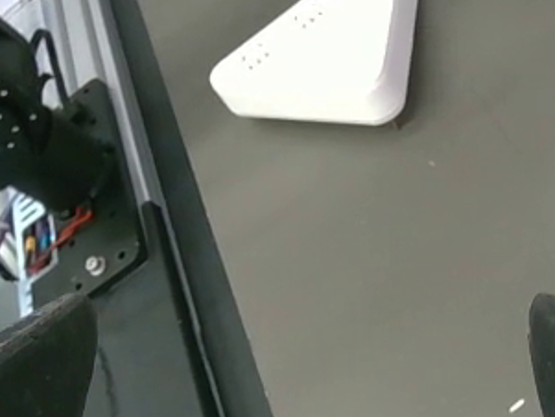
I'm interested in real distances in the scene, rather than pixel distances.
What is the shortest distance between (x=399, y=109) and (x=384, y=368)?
14.6 cm

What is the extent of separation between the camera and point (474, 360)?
338 mm

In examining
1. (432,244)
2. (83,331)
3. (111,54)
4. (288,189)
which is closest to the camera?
(83,331)

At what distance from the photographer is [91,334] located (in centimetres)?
15.0

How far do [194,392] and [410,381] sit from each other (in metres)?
0.13

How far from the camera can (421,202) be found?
0.39 metres

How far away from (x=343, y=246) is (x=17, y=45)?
25.1 cm

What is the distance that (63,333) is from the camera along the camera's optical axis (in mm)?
133

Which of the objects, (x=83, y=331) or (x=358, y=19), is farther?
(x=358, y=19)

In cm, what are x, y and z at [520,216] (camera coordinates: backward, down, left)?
(-35.6, 0.4, -12.3)

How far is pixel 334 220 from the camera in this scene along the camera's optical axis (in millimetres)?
421

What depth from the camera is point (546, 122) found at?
370 mm

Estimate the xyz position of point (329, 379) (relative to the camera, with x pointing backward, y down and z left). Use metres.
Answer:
(-0.379, 0.090, -0.028)

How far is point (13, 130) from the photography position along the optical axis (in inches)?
18.21

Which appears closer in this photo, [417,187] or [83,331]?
[83,331]

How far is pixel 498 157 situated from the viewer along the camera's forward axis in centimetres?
37.7

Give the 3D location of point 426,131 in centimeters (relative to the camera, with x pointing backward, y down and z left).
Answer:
(-41.1, -4.4, -8.6)

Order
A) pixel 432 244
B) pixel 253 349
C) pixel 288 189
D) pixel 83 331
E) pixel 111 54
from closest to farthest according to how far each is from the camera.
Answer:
pixel 83 331, pixel 432 244, pixel 253 349, pixel 288 189, pixel 111 54

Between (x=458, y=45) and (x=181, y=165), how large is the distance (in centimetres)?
21.5

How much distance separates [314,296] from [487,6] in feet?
0.66

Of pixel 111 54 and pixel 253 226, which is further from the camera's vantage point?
pixel 111 54

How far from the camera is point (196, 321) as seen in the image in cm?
45.6

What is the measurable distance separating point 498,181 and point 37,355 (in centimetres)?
29.6
